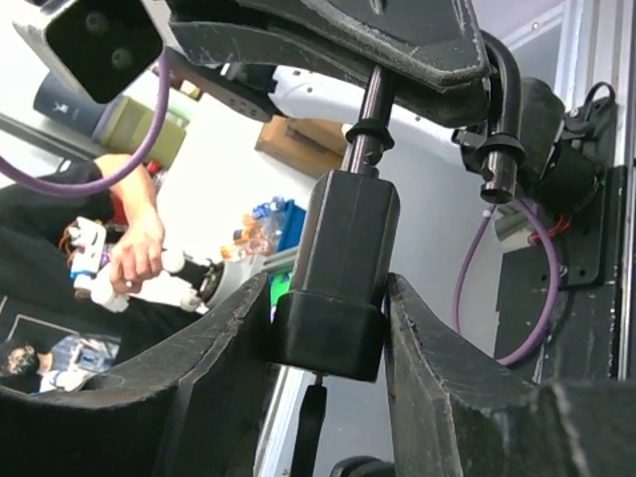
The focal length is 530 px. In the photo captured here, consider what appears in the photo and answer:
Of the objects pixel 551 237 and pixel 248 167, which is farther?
pixel 248 167

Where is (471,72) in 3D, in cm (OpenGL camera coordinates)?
(3.8, 4.1, -12.5)

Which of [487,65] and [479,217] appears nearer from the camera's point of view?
[487,65]

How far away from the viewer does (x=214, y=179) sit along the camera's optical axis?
2525 mm

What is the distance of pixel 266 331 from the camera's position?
130 millimetres

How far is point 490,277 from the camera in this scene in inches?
21.57

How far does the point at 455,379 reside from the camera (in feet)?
0.245

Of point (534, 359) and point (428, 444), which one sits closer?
point (428, 444)

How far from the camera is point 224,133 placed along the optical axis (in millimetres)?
2577

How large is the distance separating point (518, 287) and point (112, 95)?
416 mm

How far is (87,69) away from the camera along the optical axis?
0.675ft

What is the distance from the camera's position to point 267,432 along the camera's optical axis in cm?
83.8

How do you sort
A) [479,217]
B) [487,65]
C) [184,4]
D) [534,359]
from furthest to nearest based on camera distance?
[479,217] > [534,359] > [184,4] > [487,65]

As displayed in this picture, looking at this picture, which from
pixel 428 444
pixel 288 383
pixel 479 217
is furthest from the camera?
pixel 288 383

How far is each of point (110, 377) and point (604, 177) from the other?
0.492 m

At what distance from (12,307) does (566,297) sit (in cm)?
88.4

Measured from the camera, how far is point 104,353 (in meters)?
0.976

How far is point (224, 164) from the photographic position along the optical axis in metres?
2.557

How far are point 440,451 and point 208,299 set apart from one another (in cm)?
108.7

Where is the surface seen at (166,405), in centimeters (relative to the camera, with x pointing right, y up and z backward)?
(-1.8, -2.0, -6.5)

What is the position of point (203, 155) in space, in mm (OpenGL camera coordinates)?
(-544, 399, -2521)

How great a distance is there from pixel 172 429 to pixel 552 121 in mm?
413

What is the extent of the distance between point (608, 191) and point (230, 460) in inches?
18.30
